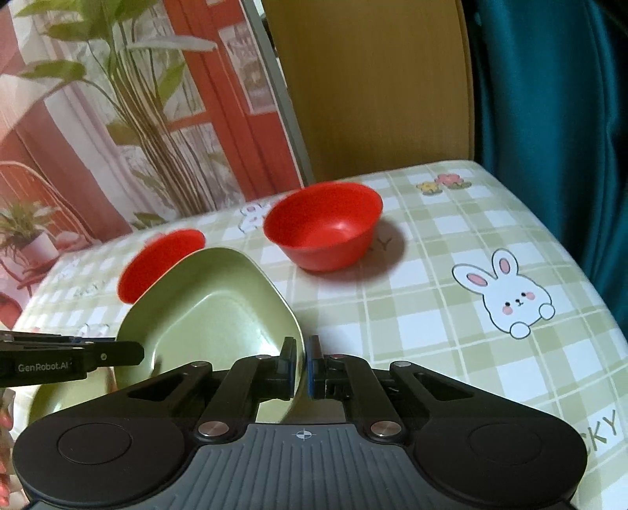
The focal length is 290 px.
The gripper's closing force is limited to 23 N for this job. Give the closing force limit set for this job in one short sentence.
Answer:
The closing force limit is 23 N.
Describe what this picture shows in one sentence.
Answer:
A black gripper works over a table with a green and white checked, rabbit-patterned cloth and red and green dishes, with a teal curtain and a picture of a plant behind.
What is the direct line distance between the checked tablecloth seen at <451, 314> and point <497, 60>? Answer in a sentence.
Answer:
As the crow flies, the checked tablecloth seen at <451, 314> to point <497, 60> is 362 mm.
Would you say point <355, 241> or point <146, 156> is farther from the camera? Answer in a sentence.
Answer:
Of point <355, 241> and point <146, 156>, the one farther from the camera is point <146, 156>.
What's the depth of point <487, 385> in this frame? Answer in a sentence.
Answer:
As far as I can tell, point <487, 385> is 167 mm from the camera.
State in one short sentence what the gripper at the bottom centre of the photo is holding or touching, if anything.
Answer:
The gripper is holding the edge of a green dish between its fingertips.
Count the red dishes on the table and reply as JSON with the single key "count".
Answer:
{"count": 2}
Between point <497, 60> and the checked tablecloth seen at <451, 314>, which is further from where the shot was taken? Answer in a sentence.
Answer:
As for the checked tablecloth seen at <451, 314> and point <497, 60>, the farther away is point <497, 60>.
